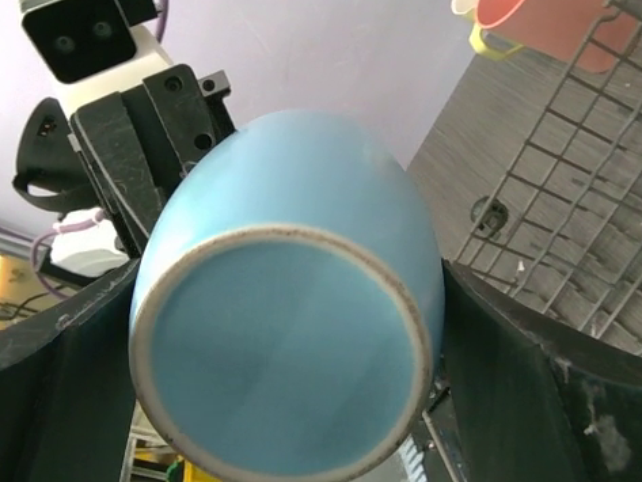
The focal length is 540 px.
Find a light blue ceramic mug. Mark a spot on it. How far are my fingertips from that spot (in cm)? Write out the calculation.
Where the fingertips would meet: pixel (294, 270), depth ≈ 14.9 cm
Light blue ceramic mug: pixel (287, 307), depth ≈ 9.5 cm
Forward = object depth − fingertip depth = 9.5 − 14.9 = -5.4 cm
Right of the fingertips ≈ -0.1 cm
Down from the fingertips ≈ 0.0 cm
Distance = √(forward² + right² + down²) = √((-5.4)² + (-0.1)² + 0.0²) = 5.4 cm
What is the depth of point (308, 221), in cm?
9.4
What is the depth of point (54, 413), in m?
0.09
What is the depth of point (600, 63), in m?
0.49
